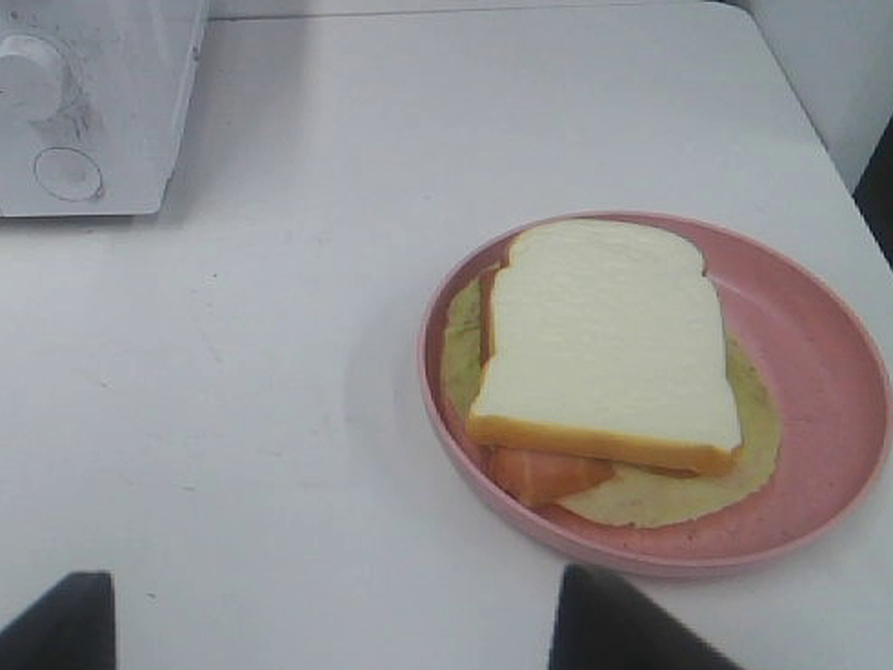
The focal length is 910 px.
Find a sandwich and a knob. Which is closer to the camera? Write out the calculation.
Sandwich: pixel (606, 392), depth: about 38.1 cm
Knob: pixel (28, 70), depth: about 43.5 cm
Comparison: 38.1 < 43.5
Closer: sandwich
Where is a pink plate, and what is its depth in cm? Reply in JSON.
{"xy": [815, 355], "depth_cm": 44.0}
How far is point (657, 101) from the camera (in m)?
0.603
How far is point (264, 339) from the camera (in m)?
0.479
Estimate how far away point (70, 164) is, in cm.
49.4
